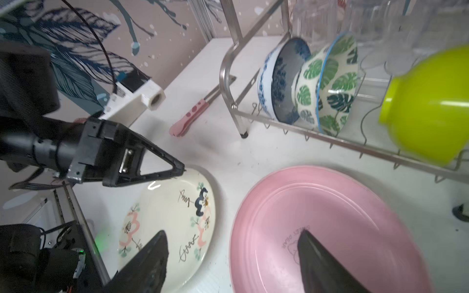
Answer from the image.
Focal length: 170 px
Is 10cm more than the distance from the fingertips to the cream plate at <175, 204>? No
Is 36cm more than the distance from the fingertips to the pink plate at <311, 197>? Yes
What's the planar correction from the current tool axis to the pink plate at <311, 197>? Right: 12.0cm and down: 9.2cm
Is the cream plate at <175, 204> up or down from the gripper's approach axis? Down
